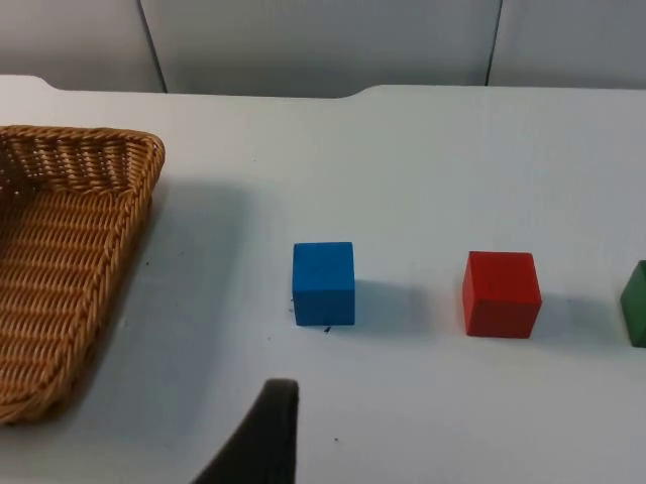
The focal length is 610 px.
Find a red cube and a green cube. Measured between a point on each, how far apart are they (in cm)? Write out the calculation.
Red cube: pixel (502, 292), depth ~ 46.3 cm
Green cube: pixel (636, 304), depth ~ 47.8 cm
Offset in the image plane ~ 10.7 cm
Depth offset = 47.8 - 46.3 = 1.5 cm
Distance = sqrt(offset in the image plane**2 + depth offset**2) = sqrt(10.7**2 + 1.5**2) = 10.8 cm
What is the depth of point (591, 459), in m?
0.427
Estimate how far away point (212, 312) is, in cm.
52.3
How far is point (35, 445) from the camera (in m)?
0.453
